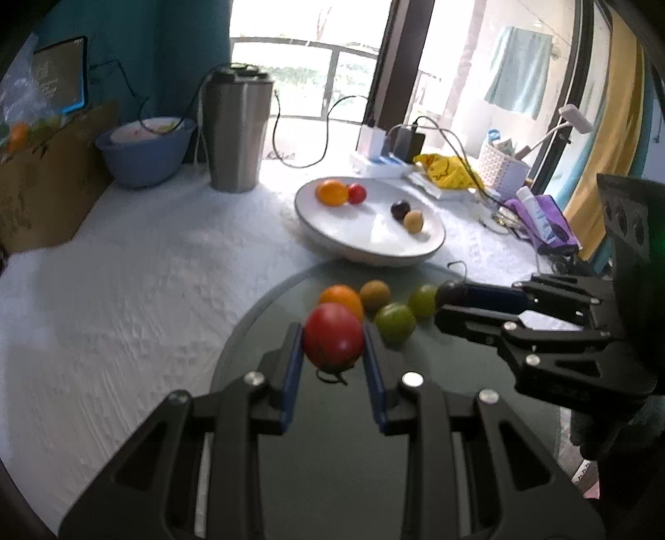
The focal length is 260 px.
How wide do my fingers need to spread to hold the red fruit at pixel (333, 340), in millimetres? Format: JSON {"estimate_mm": 28}
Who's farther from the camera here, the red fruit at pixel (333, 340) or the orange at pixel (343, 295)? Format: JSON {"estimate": "orange"}
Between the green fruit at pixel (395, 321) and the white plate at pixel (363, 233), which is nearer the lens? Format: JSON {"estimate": "green fruit"}
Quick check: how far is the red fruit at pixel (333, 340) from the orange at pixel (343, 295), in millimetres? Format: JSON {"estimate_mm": 78}
